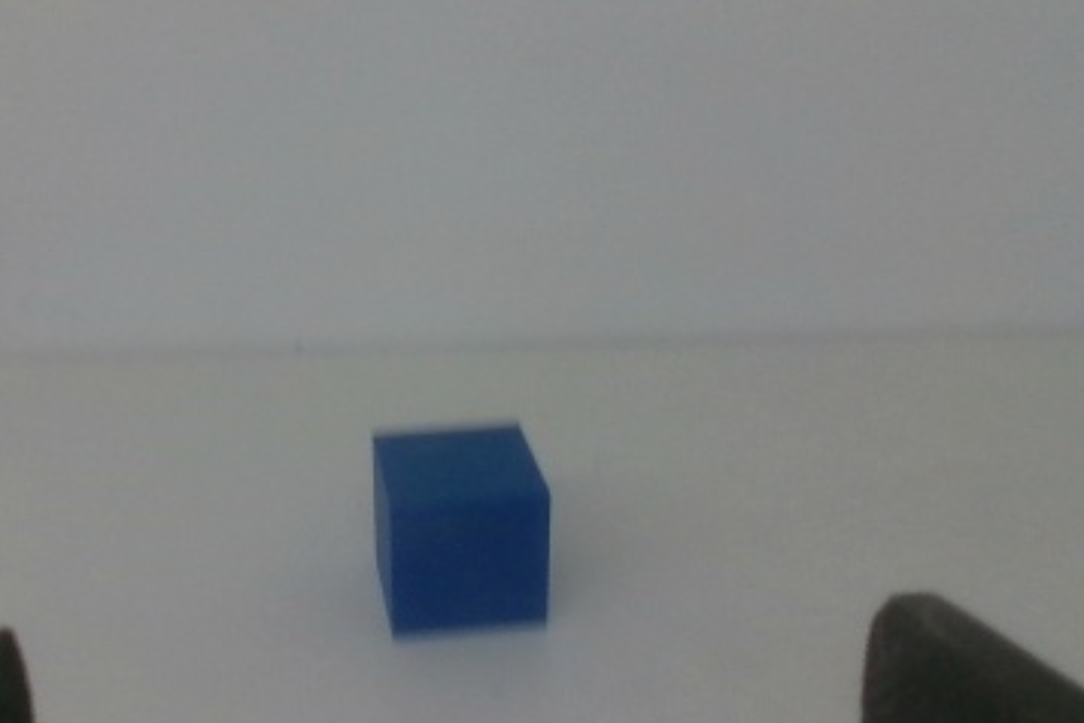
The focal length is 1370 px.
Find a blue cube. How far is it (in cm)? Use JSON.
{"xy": [460, 481], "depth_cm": 44.9}
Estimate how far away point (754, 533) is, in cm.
51.3
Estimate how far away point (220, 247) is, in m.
0.643
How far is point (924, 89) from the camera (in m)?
0.617
